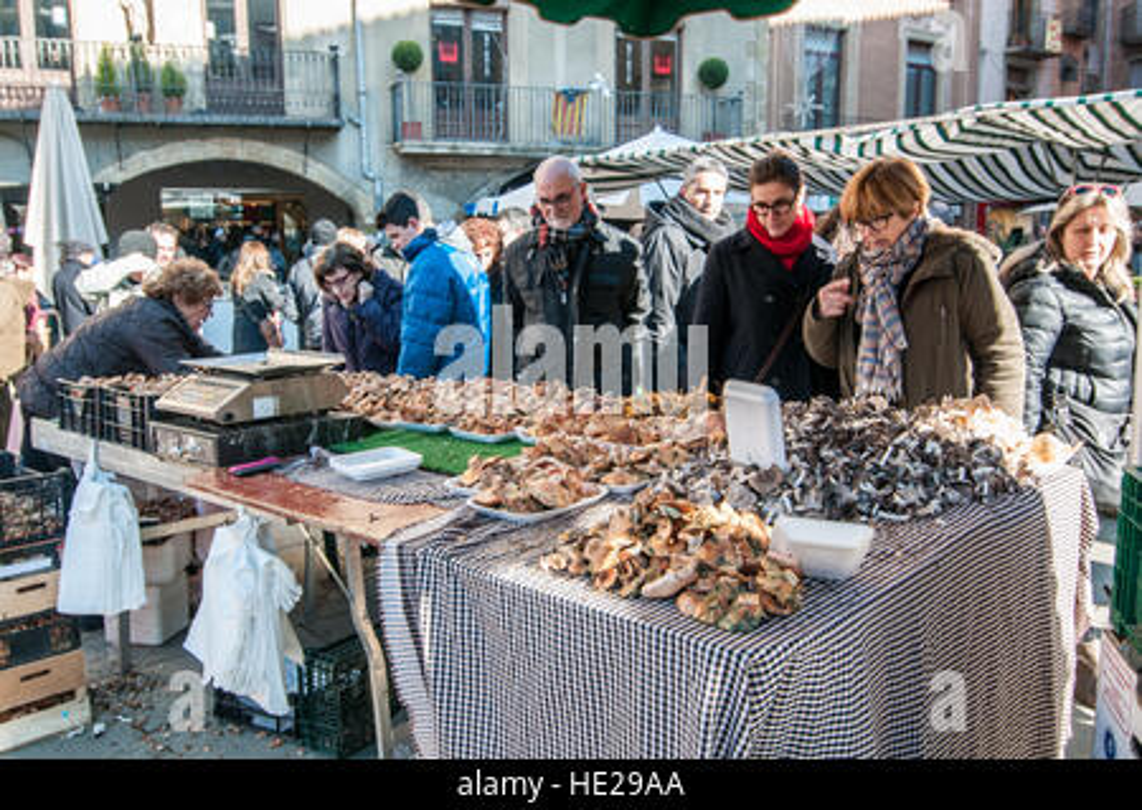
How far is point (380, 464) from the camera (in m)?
2.72
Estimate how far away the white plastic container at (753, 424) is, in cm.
217.4
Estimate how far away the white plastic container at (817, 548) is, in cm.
178.3
